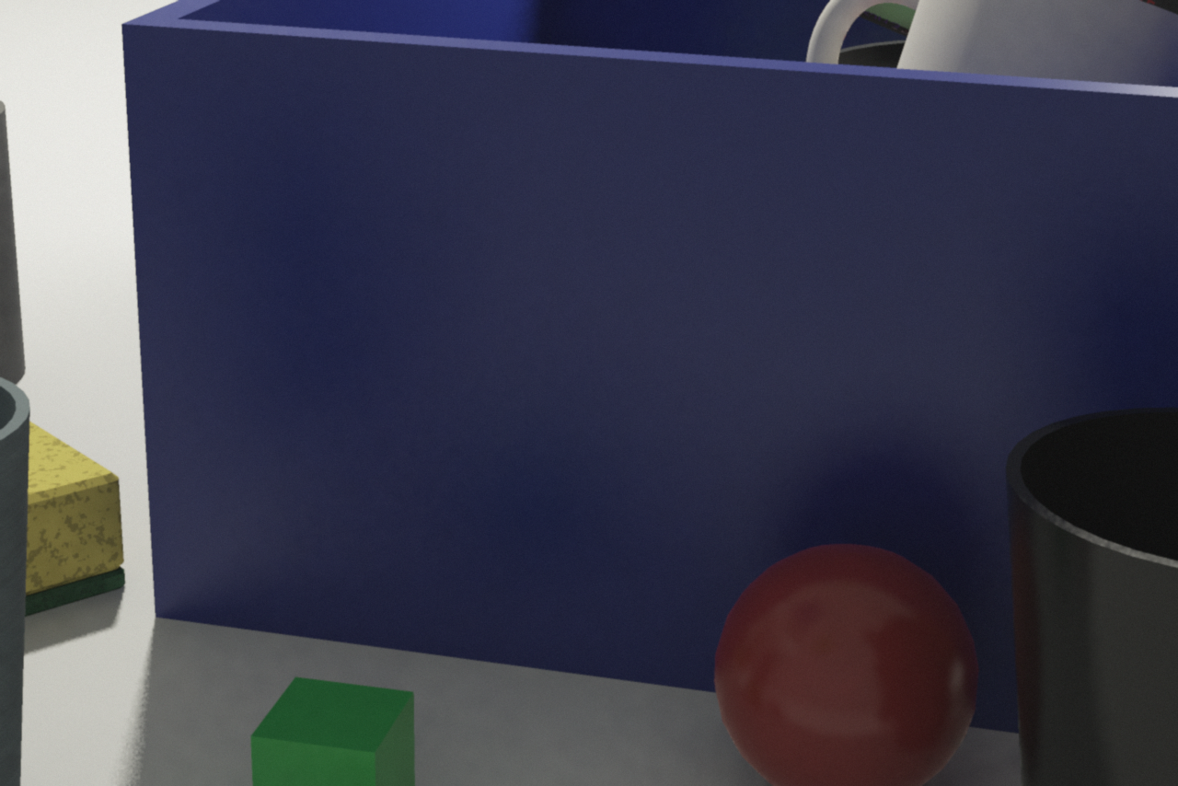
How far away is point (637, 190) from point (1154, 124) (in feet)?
0.41

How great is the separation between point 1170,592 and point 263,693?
0.26 meters

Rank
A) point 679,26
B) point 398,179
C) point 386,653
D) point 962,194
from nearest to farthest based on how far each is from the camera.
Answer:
point 962,194
point 398,179
point 386,653
point 679,26

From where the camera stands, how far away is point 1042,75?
0.62 m

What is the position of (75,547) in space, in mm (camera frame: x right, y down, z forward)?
(-147, 44, 628)

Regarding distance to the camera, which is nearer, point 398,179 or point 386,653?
point 398,179

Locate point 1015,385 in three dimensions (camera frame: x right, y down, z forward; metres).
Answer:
(0.105, -0.002, 0.540)

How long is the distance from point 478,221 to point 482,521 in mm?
83

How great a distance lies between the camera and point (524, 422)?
1.890 feet

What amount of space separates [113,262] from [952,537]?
495 mm

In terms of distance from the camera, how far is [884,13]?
760 millimetres

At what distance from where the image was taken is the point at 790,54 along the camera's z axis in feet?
3.02

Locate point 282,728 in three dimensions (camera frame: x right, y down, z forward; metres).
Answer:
(-0.071, 0.077, 0.506)

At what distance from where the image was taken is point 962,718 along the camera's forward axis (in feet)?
1.69

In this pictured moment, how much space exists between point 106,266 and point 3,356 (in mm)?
153

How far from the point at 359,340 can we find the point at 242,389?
0.04 metres

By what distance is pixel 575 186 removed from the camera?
55.0 cm

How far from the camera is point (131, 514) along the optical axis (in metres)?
0.69

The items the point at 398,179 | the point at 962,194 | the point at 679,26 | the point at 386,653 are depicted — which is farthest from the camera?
the point at 679,26

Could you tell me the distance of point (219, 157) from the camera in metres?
0.57

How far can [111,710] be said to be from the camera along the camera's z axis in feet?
1.88

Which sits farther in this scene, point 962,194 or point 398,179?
point 398,179

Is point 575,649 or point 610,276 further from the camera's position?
point 575,649
